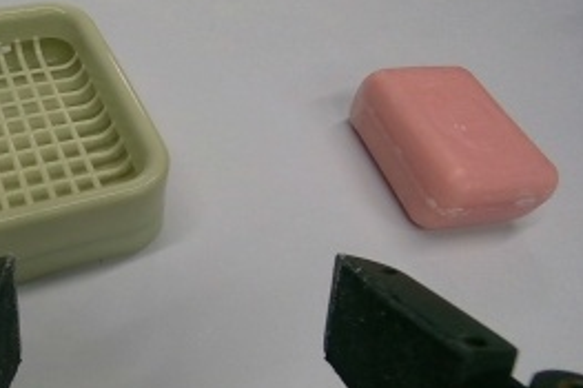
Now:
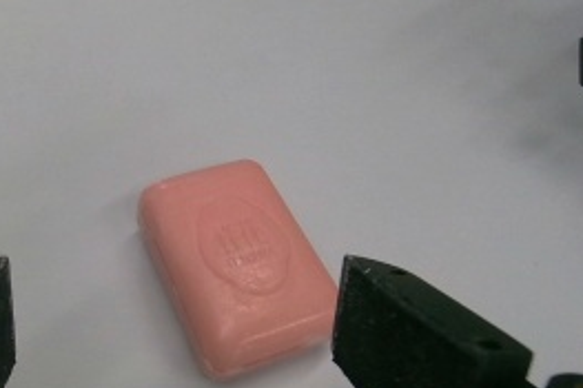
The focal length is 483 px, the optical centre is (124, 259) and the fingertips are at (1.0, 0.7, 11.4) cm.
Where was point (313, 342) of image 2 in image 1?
[524, 200]
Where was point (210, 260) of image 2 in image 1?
[436, 124]
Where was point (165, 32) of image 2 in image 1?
out of view
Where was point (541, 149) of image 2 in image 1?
out of view
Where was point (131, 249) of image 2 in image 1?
[340, 131]
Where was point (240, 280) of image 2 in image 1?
[464, 141]
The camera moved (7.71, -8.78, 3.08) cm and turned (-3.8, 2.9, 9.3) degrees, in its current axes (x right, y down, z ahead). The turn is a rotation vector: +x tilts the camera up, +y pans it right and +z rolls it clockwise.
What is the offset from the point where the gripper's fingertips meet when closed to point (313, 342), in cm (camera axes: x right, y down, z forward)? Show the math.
Match in image 1: (524, 200)
Lens distortion: small
With the camera's turn undone = (524, 200) rotated by (3.8, -2.9, -9.3) degrees = (473, 110)
Parallax in y = 110 − 342 = -232 px
Pixels from centre = 110 − 259 = -149 px
Depth = (focal length × move down − pixels from centre × move ahead) ÷ parallax = (483 × (-8.78) − (-149) × 3.08) ÷ (-232) = (-4240.74 − (-458.92)) ÷ (-232) = -3781.82 ÷ (-232) = 16.3 cm
Right of the camera = (x − centre x) × depth ÷ focal length = (313 − 124) × 16.3 ÷ 483 = 6.4 cm
Down from the camera = (y − centre y) × depth ÷ focal length = (342 − 259) × 16.3 ÷ 483 = 2.8 cm
From the fingertips = (right, down, depth) − fingertips = (6.4, 2.8, 16.3) − (1.0, 0.7, 11.4) = (5.4, 2.1, 4.9) cm
If I closed now, would that point be between the fingertips? no
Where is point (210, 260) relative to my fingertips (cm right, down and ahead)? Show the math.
Match in image 1: (436, 124)
Lens distortion: small
With the camera's turn undone = (436, 124) rotated by (3.8, -2.9, -9.3) degrees = (381, 47)
Parallax in y = 47 − 260 = -213 px
Pixels from centre = 47 − 259 = -212 px
Depth = (focal length × move down − pixels from centre × move ahead) ÷ parallax = (483 × (-8.78) − (-212) × 3.08) ÷ (-213) = (-4240.74 − (-652.96)) ÷ (-213) = -3587.78 ÷ (-213) = 16.8 cm
Right of the camera = (x − centre x) × depth ÷ focal length = (210 − 124) × 16.8 ÷ 483 = 3.0 cm
Down from the camera = (y − centre y) × depth ÷ focal length = (260 − 259) × 16.8 ÷ 483 = 0.0 cm
From the fingertips = (right, down, depth) − fingertips = (3.0, 0.0, 16.8) − (1.0, 0.7, 11.4) = (2.0, -0.7, 5.4) cm
If I closed now, would that point be between the fingertips? no
